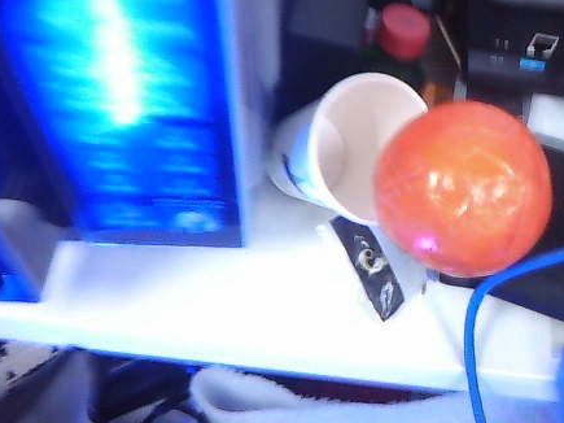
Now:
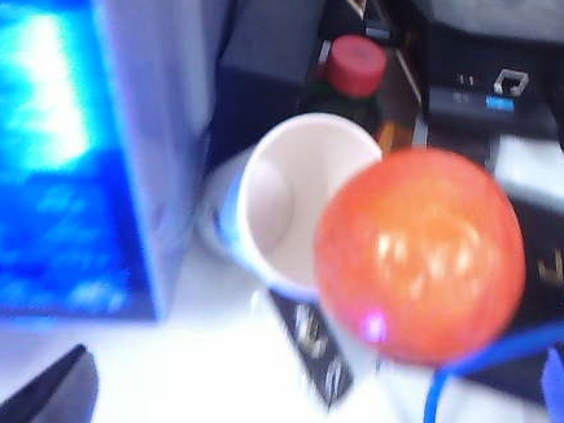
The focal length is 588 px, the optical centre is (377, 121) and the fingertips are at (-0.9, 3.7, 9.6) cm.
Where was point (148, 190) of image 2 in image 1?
[245, 135]
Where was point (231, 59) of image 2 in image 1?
[295, 26]
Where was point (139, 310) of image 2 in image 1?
[228, 234]
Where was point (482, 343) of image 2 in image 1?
[516, 258]
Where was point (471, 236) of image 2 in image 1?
[506, 172]
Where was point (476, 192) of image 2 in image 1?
[511, 137]
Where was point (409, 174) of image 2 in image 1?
[453, 122]
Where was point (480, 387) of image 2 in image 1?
[512, 308]
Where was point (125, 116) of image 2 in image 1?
[235, 72]
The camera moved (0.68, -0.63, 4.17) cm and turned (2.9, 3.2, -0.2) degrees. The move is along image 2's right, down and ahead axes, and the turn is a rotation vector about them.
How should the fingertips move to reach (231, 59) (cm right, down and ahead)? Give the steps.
In image 1: (295, 26)
Lens distortion: small
With the camera's turn undone = (295, 26) rotated by (-2.9, -3.2, 0.2) degrees = (262, 55)
Shift in x = 262 - 231 = 31 px
Pixels from centre = 262 - 377 = -115 px
Depth = (focal length * move right - pixels from centre * move ahead) / shift = (588 * 0.68 - (-115) * 4.17) / 31 = (399.84 - (-479.55)) / 31 = 879.39 / 31 = 28.4 cm
Right of the camera = (x - centre x) * depth / focal length = (231 - 377) * 28.4 / 588 = -7.1 cm
Down from the camera = (y - centre y) * depth / focal length = (59 - 121) * 28.4 / 588 = -3.0 cm
Offset = (right, down, depth) - fingertips = (-7.1, -3.0, 28.4) - (-0.9, 3.7, 9.6) = (-6.2, -6.7, 18.8) cm
Between the fingers? no
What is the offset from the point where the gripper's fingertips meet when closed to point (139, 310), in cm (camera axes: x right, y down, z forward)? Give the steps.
In image 1: (228, 234)
Lens distortion: small
With the camera's turn undone = (228, 234) rotated by (-2.9, -3.2, 0.2) degrees = (190, 267)
Shift in x = 190 - 139 = 51 px
Pixels from centre = 190 - 377 = -187 px
Depth = (focal length * move right - pixels from centre * move ahead) / shift = (588 * 0.68 - (-187) * 4.17) / 51 = (399.84 - (-779.79)) / 51 = 1179.63 / 51 = 23.1 cm
Right of the camera = (x - centre x) * depth / focal length = (139 - 377) * 23.1 / 588 = -9.3 cm
Down from the camera = (y - centre y) * depth / focal length = (310 - 121) * 23.1 / 588 = 7.4 cm
Offset = (right, down, depth) - fingertips = (-9.3, 7.4, 23.1) - (-0.9, 3.7, 9.6) = (-8.4, 3.7, 13.5) cm
Between the fingers? no
